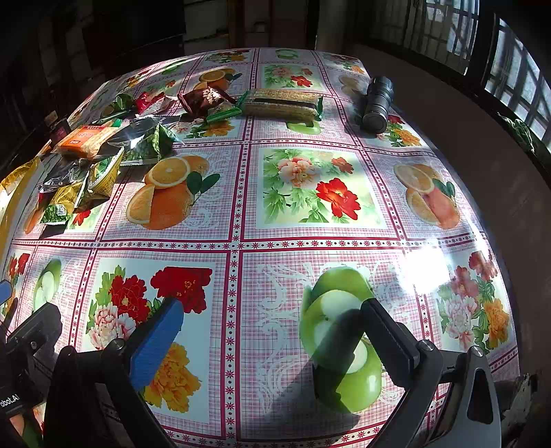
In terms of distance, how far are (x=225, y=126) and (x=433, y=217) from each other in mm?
245

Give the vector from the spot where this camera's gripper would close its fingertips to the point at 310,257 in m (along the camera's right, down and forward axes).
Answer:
(0.023, -0.024, 0.002)

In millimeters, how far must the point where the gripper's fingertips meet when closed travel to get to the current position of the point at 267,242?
35

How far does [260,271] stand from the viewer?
0.127 metres

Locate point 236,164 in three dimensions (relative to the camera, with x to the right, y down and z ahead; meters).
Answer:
(-0.033, -0.067, 0.183)

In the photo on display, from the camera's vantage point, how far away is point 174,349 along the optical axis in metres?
0.099

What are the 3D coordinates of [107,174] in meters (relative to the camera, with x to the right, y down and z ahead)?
(-0.154, -0.059, 0.147)

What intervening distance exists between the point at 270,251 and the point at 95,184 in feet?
0.565

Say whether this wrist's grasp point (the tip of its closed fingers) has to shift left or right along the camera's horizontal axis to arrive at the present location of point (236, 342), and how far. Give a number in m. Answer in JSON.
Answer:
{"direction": "left", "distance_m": 0.020}

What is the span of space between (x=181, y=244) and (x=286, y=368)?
0.104 m

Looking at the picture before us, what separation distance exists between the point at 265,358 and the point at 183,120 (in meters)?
0.291

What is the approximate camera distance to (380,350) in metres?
0.077

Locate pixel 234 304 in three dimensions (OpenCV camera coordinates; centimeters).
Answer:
(-2.2, 3.8, 11.6)

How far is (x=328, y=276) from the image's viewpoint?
0.124 metres

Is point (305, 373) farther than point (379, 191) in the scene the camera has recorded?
No

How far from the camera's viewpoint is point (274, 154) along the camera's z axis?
0.191 metres

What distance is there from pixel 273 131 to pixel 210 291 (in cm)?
18.5

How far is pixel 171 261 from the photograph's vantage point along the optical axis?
0.426ft

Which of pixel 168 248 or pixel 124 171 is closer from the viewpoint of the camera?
pixel 168 248

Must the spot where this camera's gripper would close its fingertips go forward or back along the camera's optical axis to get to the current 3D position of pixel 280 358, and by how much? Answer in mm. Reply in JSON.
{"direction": "back", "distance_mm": 30}

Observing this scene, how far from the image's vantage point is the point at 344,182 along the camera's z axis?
0.563ft

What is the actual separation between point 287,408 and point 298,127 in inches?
10.21

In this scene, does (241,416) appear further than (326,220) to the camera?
No

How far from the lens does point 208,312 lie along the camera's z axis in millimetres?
113

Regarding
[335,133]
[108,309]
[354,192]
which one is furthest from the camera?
[335,133]

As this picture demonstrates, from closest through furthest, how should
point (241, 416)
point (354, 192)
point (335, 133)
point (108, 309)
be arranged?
point (241, 416) → point (108, 309) → point (354, 192) → point (335, 133)

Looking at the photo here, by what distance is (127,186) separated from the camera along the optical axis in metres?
0.168
